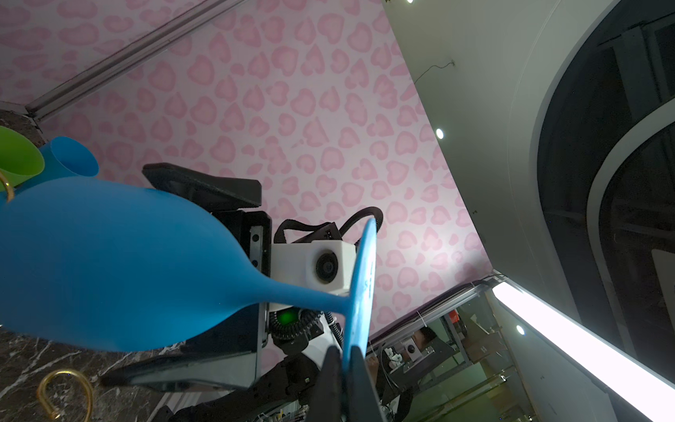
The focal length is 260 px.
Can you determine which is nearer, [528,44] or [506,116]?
[528,44]

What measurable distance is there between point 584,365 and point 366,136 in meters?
0.687

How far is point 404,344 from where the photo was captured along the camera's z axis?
861mm

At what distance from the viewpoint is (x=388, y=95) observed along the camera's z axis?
2.548ft

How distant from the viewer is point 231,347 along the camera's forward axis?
0.179 metres

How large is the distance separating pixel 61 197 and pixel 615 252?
111.10 inches

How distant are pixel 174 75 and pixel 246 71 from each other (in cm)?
19.1

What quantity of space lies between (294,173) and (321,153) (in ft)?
0.324

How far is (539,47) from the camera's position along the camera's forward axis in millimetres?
1564

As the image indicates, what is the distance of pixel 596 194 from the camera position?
1.679 metres

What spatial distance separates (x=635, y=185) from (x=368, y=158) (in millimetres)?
2058

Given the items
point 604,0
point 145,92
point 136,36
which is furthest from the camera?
point 604,0

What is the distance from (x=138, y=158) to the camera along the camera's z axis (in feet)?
2.471

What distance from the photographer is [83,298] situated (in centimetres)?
10.9

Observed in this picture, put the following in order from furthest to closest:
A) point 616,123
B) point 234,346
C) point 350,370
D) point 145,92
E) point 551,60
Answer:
point 616,123, point 551,60, point 145,92, point 234,346, point 350,370

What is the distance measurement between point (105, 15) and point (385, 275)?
3.032ft

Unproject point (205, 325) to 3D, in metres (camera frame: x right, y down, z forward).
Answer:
(-0.059, 0.048, 0.120)

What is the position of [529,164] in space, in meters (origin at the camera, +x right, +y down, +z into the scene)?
(1.517, -0.346, 2.065)

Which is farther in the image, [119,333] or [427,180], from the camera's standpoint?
[427,180]

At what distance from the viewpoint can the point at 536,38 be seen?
1.558 meters

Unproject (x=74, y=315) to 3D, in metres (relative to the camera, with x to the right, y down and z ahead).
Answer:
(-0.107, 0.040, 0.110)

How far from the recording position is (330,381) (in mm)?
75

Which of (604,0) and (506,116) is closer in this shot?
(604,0)
